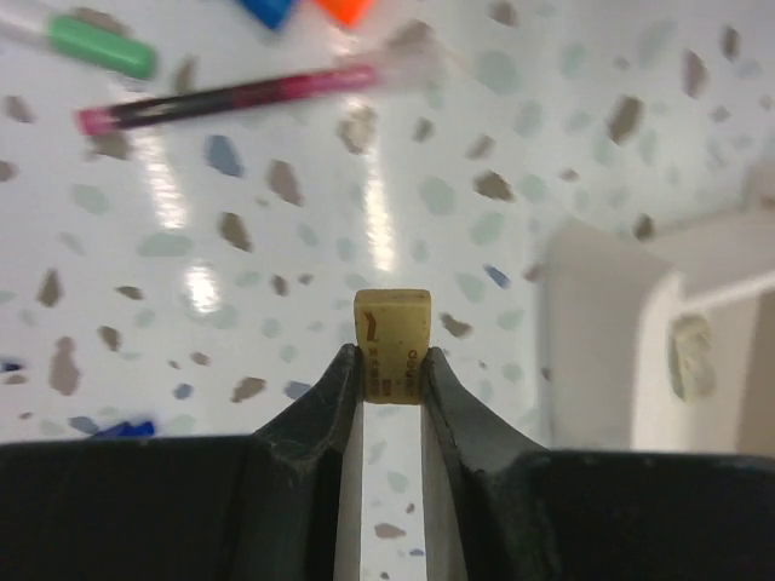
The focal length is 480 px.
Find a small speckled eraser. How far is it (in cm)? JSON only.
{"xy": [391, 315], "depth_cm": 12.2}
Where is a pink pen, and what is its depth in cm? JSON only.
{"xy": [407, 65], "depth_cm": 19.5}
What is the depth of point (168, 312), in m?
0.216
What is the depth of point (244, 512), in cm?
3.1
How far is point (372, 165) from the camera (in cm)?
20.9
